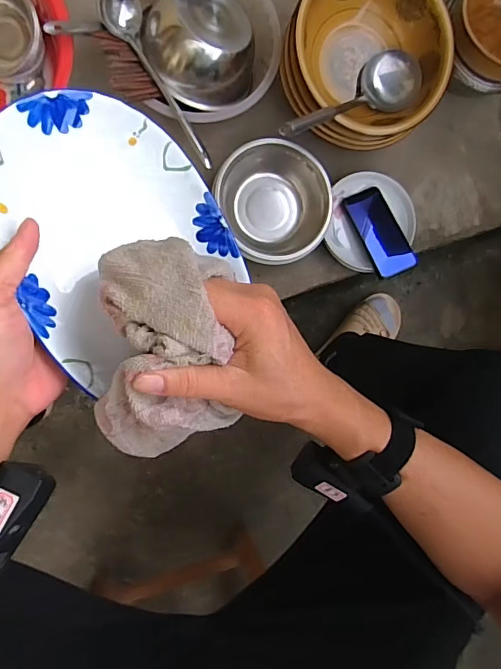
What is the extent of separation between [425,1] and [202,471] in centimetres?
86.6

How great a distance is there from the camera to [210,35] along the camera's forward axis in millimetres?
694

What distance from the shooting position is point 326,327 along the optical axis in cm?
94.2

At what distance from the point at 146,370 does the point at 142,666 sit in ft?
1.178

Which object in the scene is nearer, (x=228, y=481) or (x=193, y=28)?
(x=193, y=28)

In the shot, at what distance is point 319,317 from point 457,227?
1.032 ft

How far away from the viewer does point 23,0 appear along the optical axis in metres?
0.658

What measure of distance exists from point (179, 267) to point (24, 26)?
25.53 inches

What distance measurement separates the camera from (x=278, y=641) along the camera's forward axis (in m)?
0.473

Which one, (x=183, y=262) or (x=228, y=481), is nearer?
(x=183, y=262)

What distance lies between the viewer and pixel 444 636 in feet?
1.429

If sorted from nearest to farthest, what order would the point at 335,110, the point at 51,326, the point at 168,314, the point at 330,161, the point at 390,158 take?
the point at 168,314 → the point at 51,326 → the point at 335,110 → the point at 330,161 → the point at 390,158

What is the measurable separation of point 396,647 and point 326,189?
24.99 inches

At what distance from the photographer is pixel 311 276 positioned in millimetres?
826

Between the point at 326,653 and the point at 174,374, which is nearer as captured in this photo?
the point at 174,374

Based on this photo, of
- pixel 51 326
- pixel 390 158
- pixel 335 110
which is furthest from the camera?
pixel 390 158

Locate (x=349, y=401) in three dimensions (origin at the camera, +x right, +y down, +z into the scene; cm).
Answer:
(7.1, 4.8, 32.8)

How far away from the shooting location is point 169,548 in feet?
2.820

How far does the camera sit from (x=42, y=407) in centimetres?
33.8

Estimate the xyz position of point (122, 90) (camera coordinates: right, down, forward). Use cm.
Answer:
(-19.1, -36.5, 69.4)

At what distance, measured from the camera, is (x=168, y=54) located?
71.0 cm

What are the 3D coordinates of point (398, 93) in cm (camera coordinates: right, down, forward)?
(24.1, -39.2, 75.1)

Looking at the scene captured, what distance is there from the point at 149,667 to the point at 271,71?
2.694 feet
